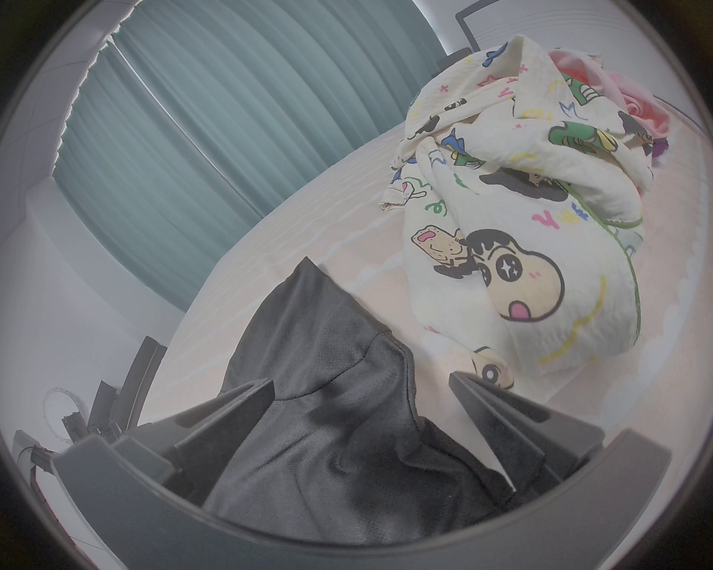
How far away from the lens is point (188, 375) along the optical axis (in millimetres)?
273

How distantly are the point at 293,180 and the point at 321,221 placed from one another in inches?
43.84

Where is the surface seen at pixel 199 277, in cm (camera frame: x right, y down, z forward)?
(-162.7, -8.0, 165.4)

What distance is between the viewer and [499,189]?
75mm

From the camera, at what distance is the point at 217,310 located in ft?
1.291

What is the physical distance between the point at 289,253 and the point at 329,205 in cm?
13.7

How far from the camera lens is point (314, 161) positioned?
1.127 metres

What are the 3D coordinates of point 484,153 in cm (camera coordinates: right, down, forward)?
(7.6, -7.8, 8.7)

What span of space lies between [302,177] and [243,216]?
556 millimetres

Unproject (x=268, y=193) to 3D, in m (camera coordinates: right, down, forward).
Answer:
(-0.622, -0.650, 1.218)

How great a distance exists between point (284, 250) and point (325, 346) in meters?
0.274

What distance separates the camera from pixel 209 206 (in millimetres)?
1214

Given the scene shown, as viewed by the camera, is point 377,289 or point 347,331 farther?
point 377,289

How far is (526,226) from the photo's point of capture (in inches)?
2.38

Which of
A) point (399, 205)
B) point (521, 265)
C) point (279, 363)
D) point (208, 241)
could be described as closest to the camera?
point (521, 265)

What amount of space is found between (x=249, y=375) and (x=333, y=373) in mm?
93

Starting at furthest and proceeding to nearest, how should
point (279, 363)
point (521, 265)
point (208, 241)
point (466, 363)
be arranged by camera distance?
point (208, 241), point (279, 363), point (466, 363), point (521, 265)

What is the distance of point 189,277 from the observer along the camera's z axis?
5.353ft

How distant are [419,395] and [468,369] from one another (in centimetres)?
2.8

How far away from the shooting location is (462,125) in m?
0.104

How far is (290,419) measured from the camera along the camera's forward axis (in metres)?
0.104

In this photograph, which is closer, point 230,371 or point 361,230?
point 230,371

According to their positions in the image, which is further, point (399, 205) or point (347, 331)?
point (399, 205)
